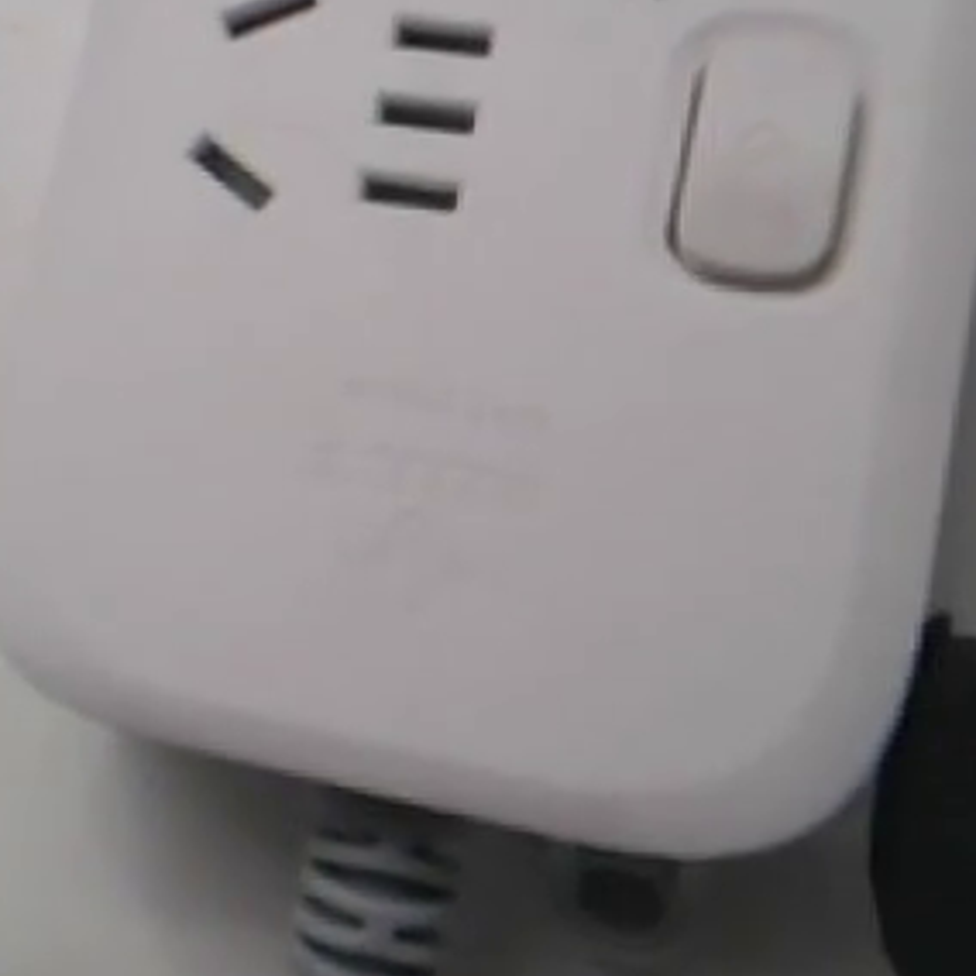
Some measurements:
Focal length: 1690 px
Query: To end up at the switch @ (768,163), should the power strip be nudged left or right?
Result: right
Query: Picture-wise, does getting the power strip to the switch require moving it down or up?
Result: up
